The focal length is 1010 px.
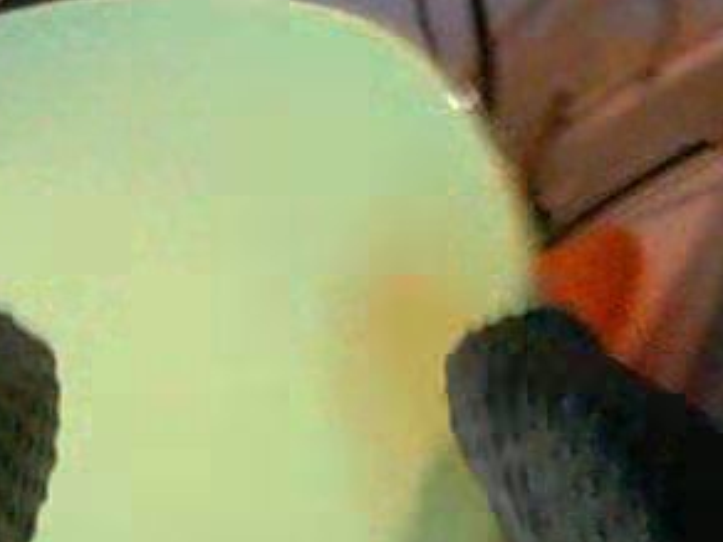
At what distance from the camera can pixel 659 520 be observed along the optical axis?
3.01 inches

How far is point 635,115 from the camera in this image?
459mm

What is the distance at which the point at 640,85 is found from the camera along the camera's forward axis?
0.459 metres

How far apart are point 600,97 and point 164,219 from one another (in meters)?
0.344

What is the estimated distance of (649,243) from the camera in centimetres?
37.5

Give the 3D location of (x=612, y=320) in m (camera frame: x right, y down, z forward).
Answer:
(0.081, 0.015, 0.349)

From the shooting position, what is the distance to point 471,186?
13.1 centimetres

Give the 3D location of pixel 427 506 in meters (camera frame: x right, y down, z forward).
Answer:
(0.007, 0.026, 0.119)

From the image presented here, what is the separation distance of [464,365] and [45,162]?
4.85 inches

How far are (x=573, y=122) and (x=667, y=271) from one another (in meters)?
0.154

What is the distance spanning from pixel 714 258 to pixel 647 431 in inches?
10.34

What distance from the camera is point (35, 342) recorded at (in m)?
0.098

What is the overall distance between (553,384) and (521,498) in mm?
12

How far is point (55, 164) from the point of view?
196 millimetres

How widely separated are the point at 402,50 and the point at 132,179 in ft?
0.210

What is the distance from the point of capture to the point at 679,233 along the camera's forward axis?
1.195 ft

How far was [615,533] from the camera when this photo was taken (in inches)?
3.17

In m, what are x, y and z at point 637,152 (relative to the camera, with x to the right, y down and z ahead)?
(0.119, -0.053, 0.454)
